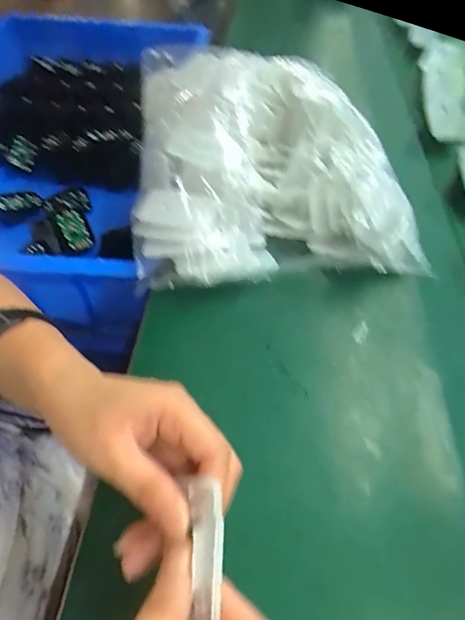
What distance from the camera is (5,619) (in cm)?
27.2

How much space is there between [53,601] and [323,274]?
35.2 centimetres

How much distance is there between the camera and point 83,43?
71.6 centimetres

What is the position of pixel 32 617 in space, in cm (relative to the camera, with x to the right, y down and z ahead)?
(-14.6, 22.6, 29.3)

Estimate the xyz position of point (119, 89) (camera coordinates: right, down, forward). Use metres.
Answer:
(-0.191, -0.374, 0.676)

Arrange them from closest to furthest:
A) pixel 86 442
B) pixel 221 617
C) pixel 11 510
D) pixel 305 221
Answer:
pixel 221 617
pixel 86 442
pixel 11 510
pixel 305 221

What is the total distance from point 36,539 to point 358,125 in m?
0.442

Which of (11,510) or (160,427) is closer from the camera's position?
(160,427)

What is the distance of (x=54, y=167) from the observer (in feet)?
2.099

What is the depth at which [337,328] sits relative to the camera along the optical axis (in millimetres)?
338

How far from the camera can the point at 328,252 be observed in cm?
37.6

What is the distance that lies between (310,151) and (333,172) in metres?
0.044

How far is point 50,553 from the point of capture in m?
0.320

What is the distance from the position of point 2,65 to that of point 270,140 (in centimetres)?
49.3

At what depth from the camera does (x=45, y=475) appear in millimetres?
355

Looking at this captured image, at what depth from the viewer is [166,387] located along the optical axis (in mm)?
223

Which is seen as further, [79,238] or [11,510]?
[79,238]

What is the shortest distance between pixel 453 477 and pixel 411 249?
0.653 feet

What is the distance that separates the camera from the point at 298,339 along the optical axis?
0.334 meters

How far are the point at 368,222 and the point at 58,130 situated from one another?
0.532 meters

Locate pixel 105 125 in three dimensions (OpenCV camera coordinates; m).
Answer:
(-0.200, -0.289, 0.627)

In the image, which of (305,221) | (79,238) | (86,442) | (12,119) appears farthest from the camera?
(12,119)

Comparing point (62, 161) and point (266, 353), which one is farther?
point (62, 161)
